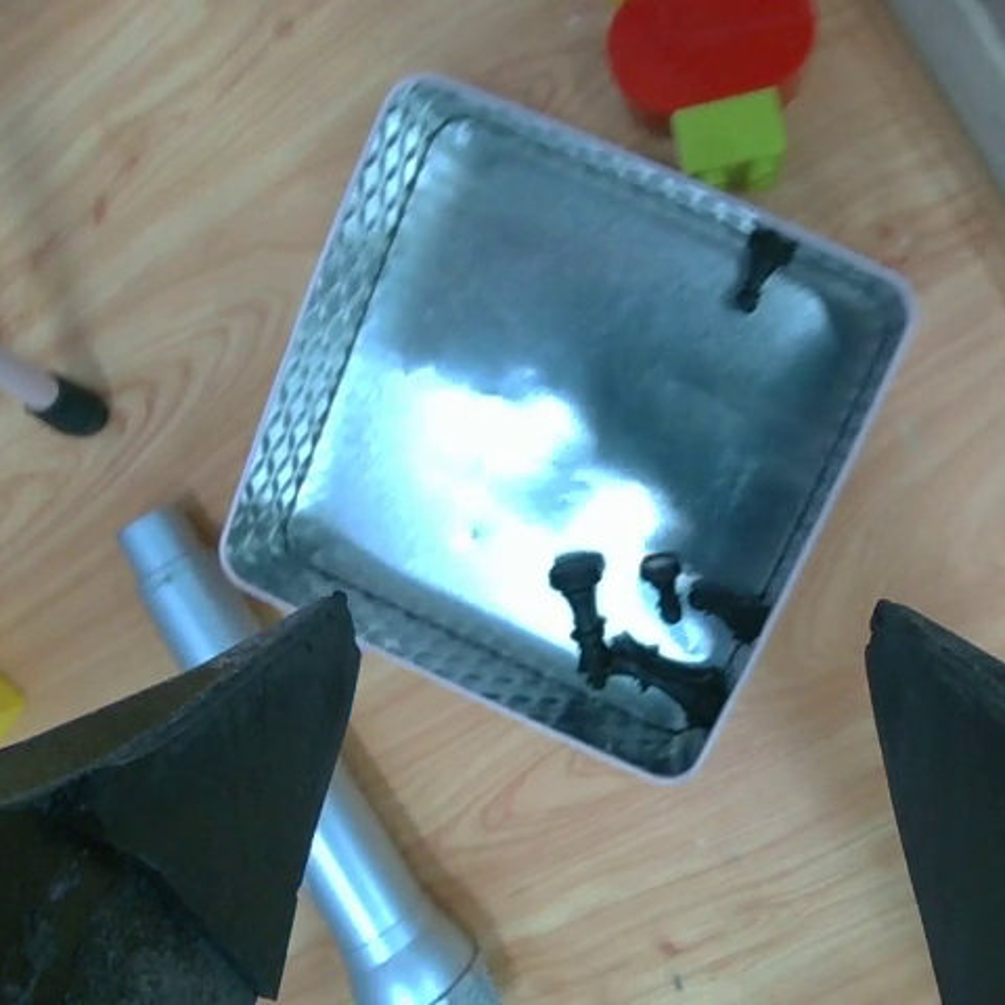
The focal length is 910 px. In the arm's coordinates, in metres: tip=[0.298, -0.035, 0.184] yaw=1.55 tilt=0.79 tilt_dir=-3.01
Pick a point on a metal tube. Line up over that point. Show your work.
Metal tube: pixel (183, 572)
Going straight down, the gripper lands at: (686, 507)
Offset right in the picture: about -0.176 m
Offset up in the picture: about -0.025 m
Picture right, in the arm's axes = (cos(yaw), sin(yaw)) = (cos(1.55), sin(1.55)) = (0.021, 1.000)
Picture up, in the arm's axes = (-sin(yaw), cos(yaw)) = (-1.000, 0.021)
Move = offset right * picture right + offset up * picture up = -0.176 * (0.021, 1.000) + (-0.025) * (-1.000, 0.021) = (0.021, -0.177) m
Goal = tip + move = (0.298, -0.035) + (0.021, -0.177) = (0.319, -0.212) m
Distance to move = sqrt(0.021^2 + (-0.177)^2) = 0.178 m
Lined up to begin with (within 0.02 m)? 0.178 >= 0.02, so no
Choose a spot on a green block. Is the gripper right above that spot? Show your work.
Green block: pixel (731, 137)
Going straight down, the gripper lands at: (686, 507)
Offset right in the picture: about 0.014 m
Offset up in the picture: about 0.117 m
Picture right, in the arm's axes = (cos(yaw), sin(yaw)) = (cos(1.55), sin(1.55)) = (0.021, 1.000)
Picture up, in the arm's axes = (-sin(yaw), cos(yaw)) = (-1.000, 0.021)
Move = offset right * picture right + offset up * picture up = 0.014 * (0.021, 1.000) + 0.117 * (-1.000, 0.021) = (-0.117, 0.016) m
Goal = tip + move = (0.298, -0.035) + (-0.117, 0.016) = (0.181, -0.019) m
Distance to move = sqrt((-0.117)^2 + 0.016^2) = 0.118 m
Lined up (within 0.02 m)? 0.118 >= 0.02, so no
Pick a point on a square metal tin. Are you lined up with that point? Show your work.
Square metal tin: pixel (346, 356)
Going straight down, the gripper lands at: (686, 507)
Offset right in the picture: about -0.123 m
Offset up in the picture: about 0.051 m
Picture right, in the arm's axes = (cos(yaw), sin(yaw)) = (cos(1.55), sin(1.55)) = (0.021, 1.000)
Picture up, in the arm's axes = (-sin(yaw), cos(yaw)) = (-1.000, 0.021)
Move = offset right * picture right + offset up * picture up = -0.123 * (0.021, 1.000) + 0.051 * (-1.000, 0.021) = (-0.054, -0.122) m
Goal = tip + move = (0.298, -0.035) + (-0.054, -0.122) = (0.244, -0.157) m
Distance to move = sqrt((-0.054)^2 + (-0.122)^2) = 0.133 m
Lined up (within 0.02 m)? 0.133 >= 0.02, so no
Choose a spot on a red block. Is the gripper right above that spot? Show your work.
Red block: pixel (708, 47)
Going straight down, the gripper lands at: (686, 507)
Offset right in the picture: about 0.006 m
Offset up in the picture: about 0.144 m
Picture right, in the arm's axes = (cos(yaw), sin(yaw)) = (cos(1.55), sin(1.55)) = (0.021, 1.000)
Picture up, in the arm's axes = (-sin(yaw), cos(yaw)) = (-1.000, 0.021)
Move = offset right * picture right + offset up * picture up = 0.006 * (0.021, 1.000) + 0.144 * (-1.000, 0.021) = (-0.144, 0.009) m
Goal = tip + move = (0.298, -0.035) + (-0.144, 0.009) = (0.154, -0.026) m
Distance to move = sqrt((-0.144)^2 + 0.009^2) = 0.144 m
Lined up (within 0.02 m)? 0.144 >= 0.02, so no
